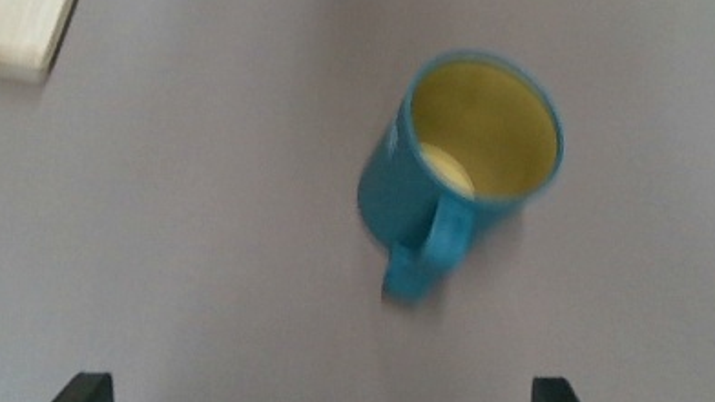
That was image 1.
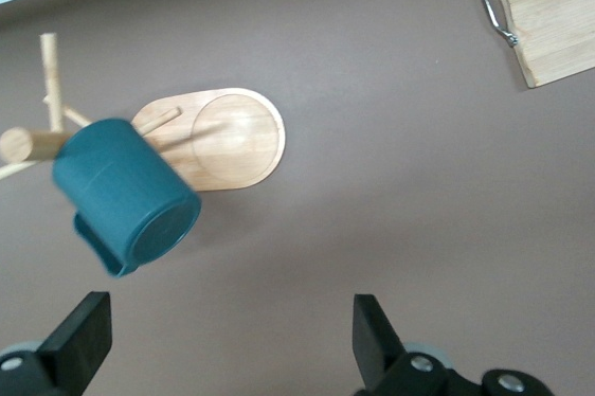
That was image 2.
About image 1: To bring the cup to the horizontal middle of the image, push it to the left.
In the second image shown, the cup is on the left.
